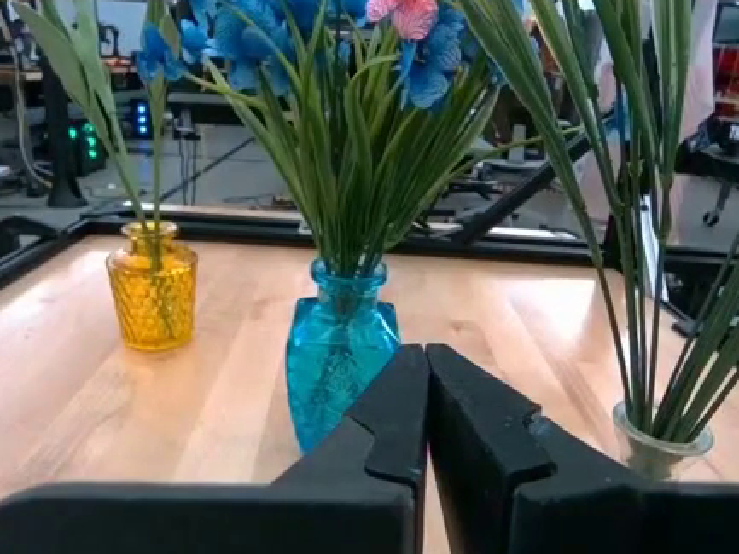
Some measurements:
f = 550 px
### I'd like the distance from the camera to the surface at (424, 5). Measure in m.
~0.192 m

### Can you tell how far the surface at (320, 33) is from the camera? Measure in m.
~0.255 m

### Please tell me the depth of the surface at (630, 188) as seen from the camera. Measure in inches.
~8.5 in

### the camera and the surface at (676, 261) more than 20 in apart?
Yes

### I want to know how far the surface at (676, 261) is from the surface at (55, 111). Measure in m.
~4.559 m

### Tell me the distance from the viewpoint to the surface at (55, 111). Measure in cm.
~415.9 cm

